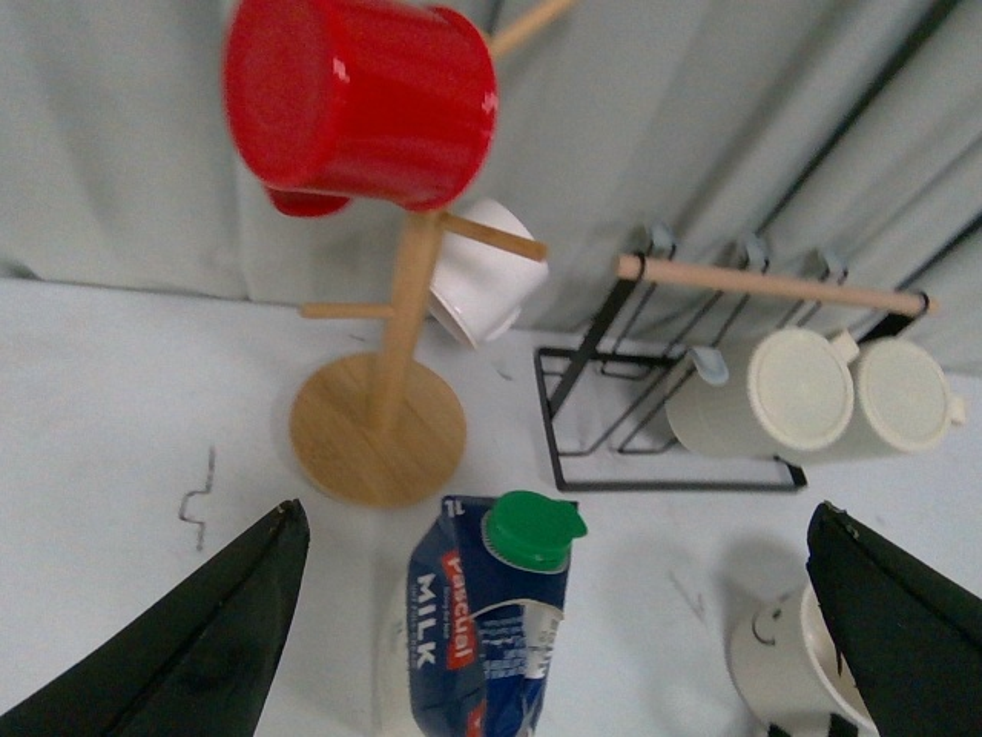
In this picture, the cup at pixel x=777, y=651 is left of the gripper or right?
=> Going by the photo, right.
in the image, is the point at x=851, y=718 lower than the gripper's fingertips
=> Yes.
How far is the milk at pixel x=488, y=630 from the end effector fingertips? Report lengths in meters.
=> About 0.110m straight-line.
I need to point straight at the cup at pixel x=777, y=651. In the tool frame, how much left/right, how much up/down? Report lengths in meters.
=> The sideways and vertical offset from the gripper's axis to the cup at pixel x=777, y=651 is 0.166m right and 0.260m down.
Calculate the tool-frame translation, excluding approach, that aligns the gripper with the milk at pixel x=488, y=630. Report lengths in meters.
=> It's 0.009m left and 0.097m down in the gripper's frame.
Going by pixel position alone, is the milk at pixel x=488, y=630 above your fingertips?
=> No.
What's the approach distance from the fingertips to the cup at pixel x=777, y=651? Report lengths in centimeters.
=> 15.9cm or so.
